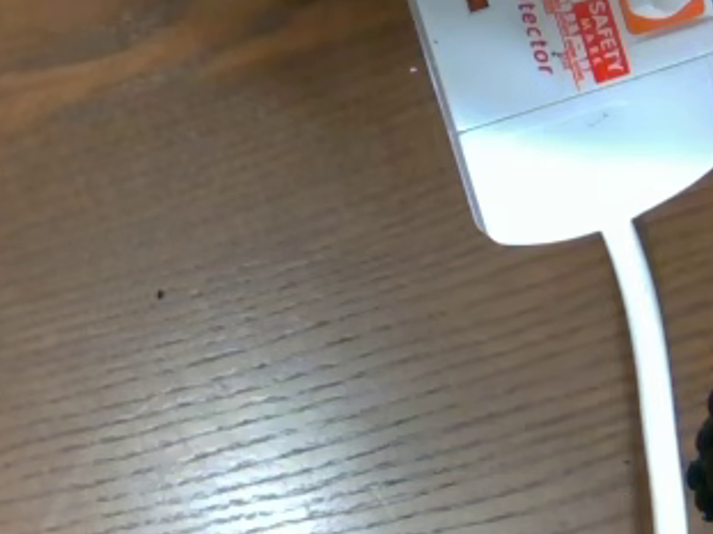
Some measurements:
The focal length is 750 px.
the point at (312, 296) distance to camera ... 206 millimeters.
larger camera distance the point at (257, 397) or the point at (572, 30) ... The point at (257, 397).
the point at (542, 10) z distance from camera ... 167 millimeters.
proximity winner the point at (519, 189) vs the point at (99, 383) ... The point at (519, 189).
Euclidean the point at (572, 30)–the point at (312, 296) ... 94 millimeters.
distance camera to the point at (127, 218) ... 204 millimeters.
